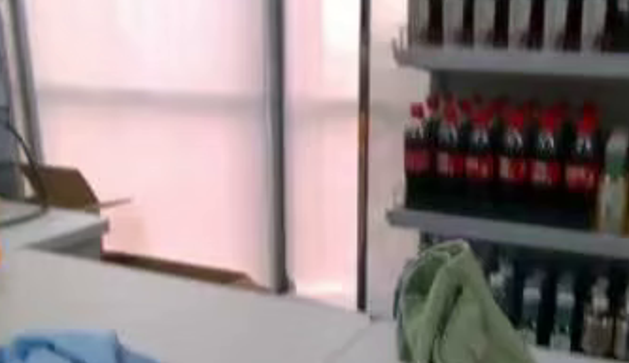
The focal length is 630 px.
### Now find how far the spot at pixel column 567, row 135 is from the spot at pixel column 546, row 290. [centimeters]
Best guess: 34.7 centimeters.

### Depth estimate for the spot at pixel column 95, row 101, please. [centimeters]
Estimated at 261.8 centimeters.

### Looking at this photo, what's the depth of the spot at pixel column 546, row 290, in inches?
Close to 52.0 inches.

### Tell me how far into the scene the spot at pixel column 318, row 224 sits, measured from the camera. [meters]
About 2.228 meters from the camera.

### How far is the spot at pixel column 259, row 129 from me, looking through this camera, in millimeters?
The spot at pixel column 259, row 129 sits about 2265 millimeters away.

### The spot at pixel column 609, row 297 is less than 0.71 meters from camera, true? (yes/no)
No

